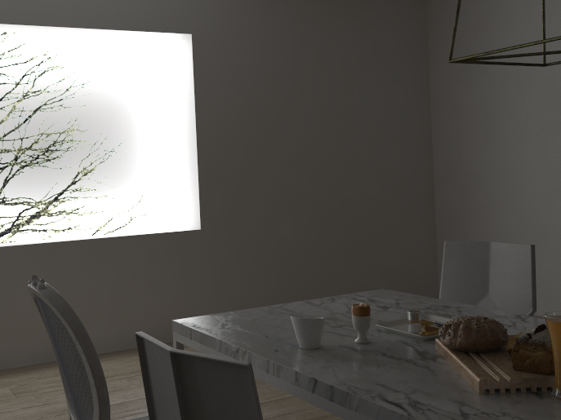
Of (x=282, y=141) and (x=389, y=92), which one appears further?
(x=389, y=92)

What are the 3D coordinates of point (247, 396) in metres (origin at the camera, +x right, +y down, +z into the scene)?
(-0.06, 0.31, 1.22)

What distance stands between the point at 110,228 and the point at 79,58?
1.14 m

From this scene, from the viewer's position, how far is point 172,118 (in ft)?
16.3

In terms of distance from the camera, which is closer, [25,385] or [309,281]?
[25,385]

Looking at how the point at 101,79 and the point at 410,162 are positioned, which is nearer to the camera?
the point at 101,79

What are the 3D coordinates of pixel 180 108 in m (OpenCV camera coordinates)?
(-0.69, -0.71, 5.00)

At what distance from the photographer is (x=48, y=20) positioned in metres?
4.10

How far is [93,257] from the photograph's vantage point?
4282 mm

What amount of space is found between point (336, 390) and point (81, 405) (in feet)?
1.97

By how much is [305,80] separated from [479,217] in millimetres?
1603

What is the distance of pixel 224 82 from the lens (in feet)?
15.5

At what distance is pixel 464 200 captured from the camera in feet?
17.8

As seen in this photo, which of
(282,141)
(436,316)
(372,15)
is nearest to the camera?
(436,316)

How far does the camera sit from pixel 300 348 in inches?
75.5

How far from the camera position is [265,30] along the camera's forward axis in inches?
192

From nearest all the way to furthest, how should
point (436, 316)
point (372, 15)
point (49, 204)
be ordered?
point (436, 316)
point (49, 204)
point (372, 15)

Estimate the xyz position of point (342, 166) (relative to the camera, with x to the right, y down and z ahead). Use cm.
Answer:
(44, -31, 523)

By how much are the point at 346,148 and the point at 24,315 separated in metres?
2.49

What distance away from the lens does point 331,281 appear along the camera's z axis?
205 inches

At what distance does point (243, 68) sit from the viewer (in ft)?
15.7

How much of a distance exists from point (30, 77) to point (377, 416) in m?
3.68

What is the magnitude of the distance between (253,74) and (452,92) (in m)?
1.59
